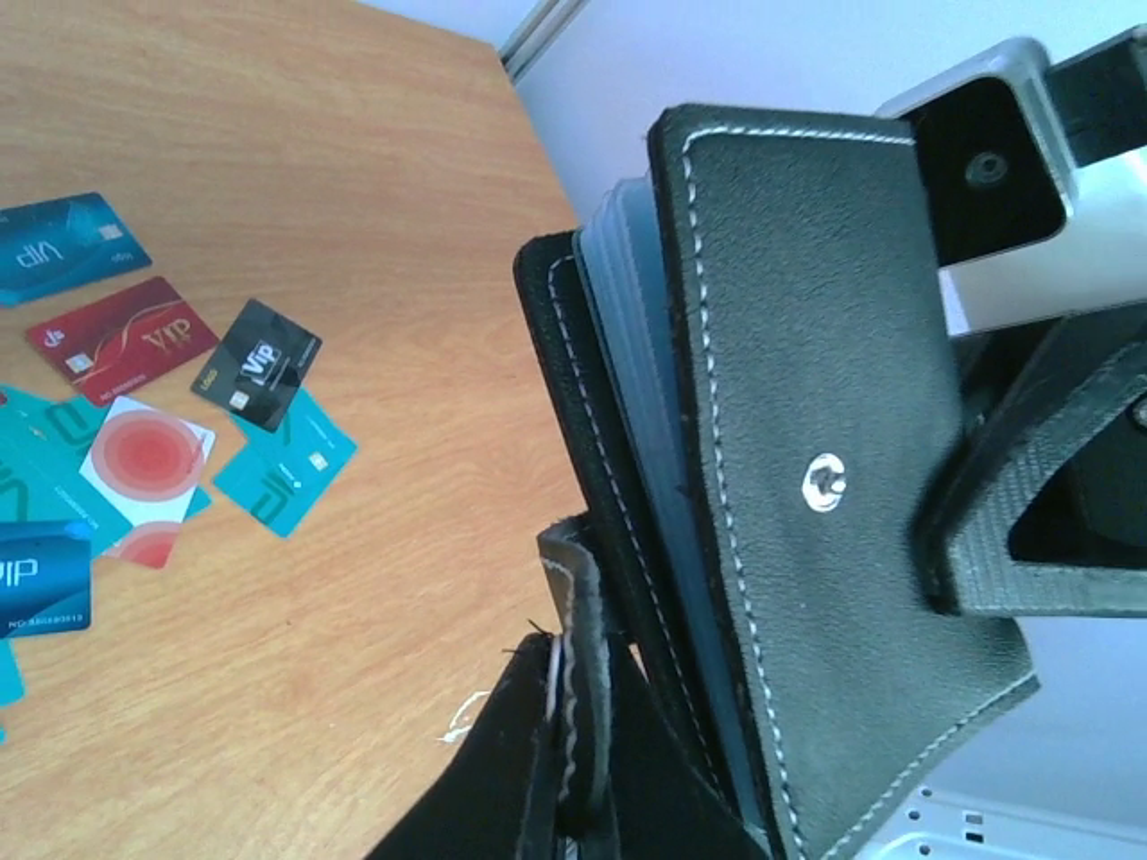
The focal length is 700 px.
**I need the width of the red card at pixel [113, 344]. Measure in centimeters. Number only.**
5.3

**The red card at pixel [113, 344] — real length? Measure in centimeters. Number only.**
8.1

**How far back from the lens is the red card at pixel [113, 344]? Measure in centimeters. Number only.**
39.0

